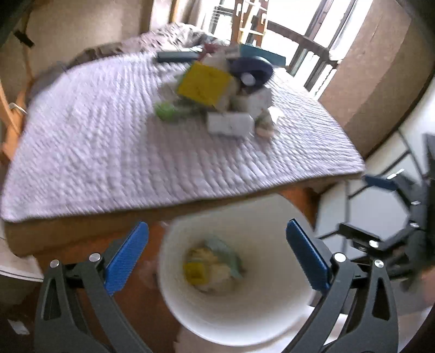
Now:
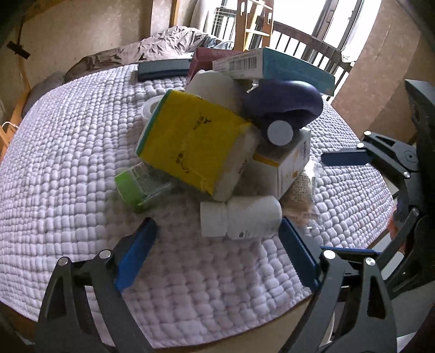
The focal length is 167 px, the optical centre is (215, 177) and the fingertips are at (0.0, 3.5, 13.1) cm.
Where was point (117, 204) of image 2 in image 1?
[154, 120]
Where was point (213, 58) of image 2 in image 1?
[215, 49]
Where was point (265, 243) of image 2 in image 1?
[245, 143]
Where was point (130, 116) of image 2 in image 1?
[157, 81]
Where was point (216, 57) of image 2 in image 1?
[216, 49]
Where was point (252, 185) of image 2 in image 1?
[235, 109]
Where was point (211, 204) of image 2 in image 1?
[213, 113]
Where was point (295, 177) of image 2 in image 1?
[262, 111]
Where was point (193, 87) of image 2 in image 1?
[203, 62]
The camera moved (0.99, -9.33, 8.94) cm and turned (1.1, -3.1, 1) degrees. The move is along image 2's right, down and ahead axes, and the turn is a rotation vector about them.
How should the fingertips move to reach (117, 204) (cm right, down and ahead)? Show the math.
Match in image 1: (154, 120)
Lens distortion: too large to triangulate
Depth ≈ 11.8 cm
Right of the camera ≈ -8.0 cm
Down from the camera ≈ 2.3 cm
From the fingertips = (right, down, depth) - fingertips = (-8.0, 2.3, 11.8) - (0.0, 3.5, 13.1) = (-8.0, -1.2, -1.3) cm
Would the fingertips close on that exact spot? no
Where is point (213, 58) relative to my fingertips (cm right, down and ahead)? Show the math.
Match in image 1: (215, 49)
Lens distortion: too large to triangulate
Depth ≈ 13.5 cm
Right of the camera ≈ -0.1 cm
Down from the camera ≈ -11.8 cm
From the fingertips = (right, down, depth) - fingertips = (-0.1, -11.8, 13.5) - (0.0, 3.5, 13.1) = (-0.1, -15.3, 0.4) cm
Would the fingertips close on that exact spot? no
